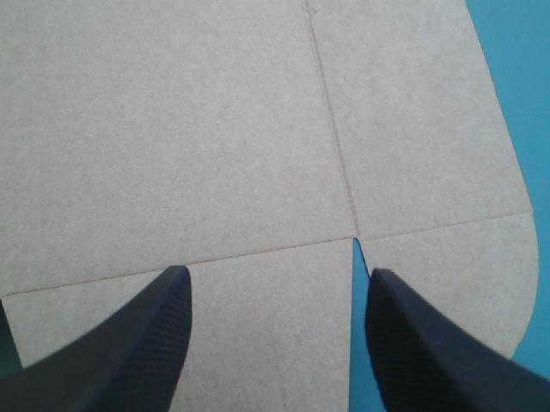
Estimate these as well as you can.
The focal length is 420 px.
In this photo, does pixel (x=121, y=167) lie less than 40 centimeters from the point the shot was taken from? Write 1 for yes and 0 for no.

1

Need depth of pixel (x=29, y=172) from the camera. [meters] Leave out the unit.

0.233

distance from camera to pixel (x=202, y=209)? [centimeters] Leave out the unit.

23.6

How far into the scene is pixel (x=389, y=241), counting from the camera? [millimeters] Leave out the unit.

236

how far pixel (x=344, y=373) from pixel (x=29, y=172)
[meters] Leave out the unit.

0.198

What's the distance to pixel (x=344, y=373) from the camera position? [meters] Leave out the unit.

0.215

